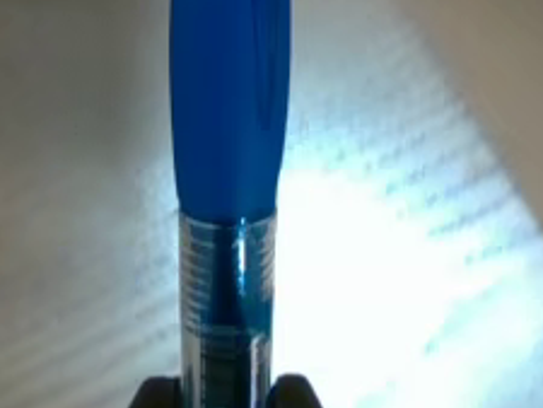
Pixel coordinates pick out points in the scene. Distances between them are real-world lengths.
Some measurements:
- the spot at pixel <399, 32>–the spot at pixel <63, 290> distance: 98 mm
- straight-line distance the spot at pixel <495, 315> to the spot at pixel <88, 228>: 105 mm
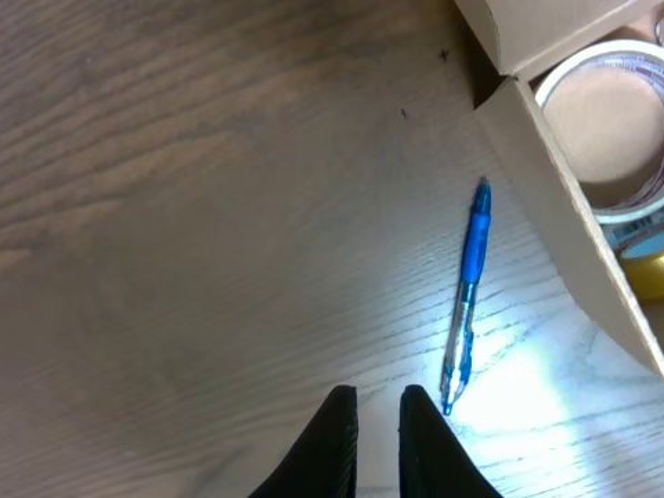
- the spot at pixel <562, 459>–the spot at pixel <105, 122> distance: 358 mm
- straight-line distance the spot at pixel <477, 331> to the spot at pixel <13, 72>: 325 mm
